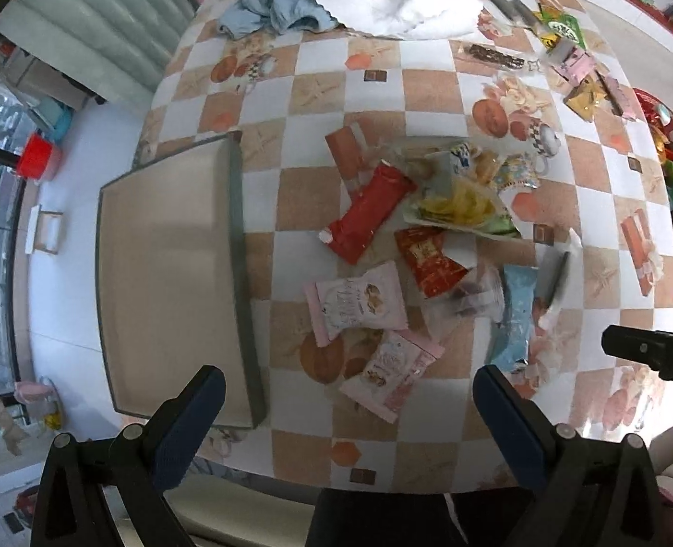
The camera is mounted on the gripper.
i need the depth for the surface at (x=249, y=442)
25.6 cm
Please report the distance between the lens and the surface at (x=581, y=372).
20.9 cm
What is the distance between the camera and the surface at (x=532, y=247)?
22.8 cm
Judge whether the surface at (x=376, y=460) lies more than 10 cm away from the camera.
yes
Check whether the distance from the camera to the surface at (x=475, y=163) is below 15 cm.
no
